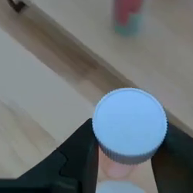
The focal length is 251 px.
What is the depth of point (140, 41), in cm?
19.4
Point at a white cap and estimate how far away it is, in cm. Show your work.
Position in the image: (130, 123)
Edge pixels: (92, 126), (167, 126)
Size in the image = 167 - 92 = 75 px
Real size: about 2.7 cm
Distance from the camera = focal length * real size / size in the image = 251 * 2.7 / 75 = 9.0 cm
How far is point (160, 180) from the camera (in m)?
0.09
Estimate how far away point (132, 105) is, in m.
0.09
